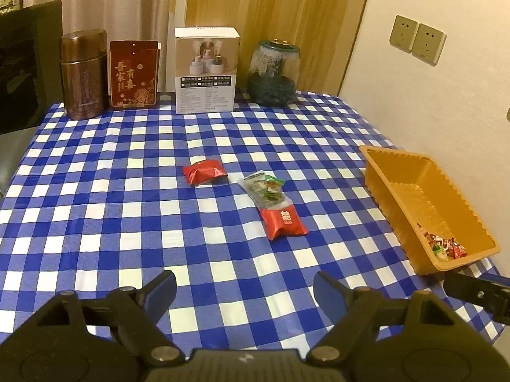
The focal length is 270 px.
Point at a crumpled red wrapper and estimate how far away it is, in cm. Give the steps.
Location: (204, 172)
Opposite edges: (185, 176), (223, 168)
Apparent size = √((223 − 185)² + (176 − 168)²) = 39 px
True size ≈ 6.2 cm
Depth = focal length × true size ÷ apparent size = 270 × 6.2 ÷ 39 = 42.9 cm
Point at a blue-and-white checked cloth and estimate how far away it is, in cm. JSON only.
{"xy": [113, 211], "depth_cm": 35.5}
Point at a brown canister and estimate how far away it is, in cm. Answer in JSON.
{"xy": [81, 74], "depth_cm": 44.9}
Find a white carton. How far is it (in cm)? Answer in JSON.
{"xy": [205, 70], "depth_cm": 52.2}
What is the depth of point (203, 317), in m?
0.274
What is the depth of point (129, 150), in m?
0.460
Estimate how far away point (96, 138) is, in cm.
47.2
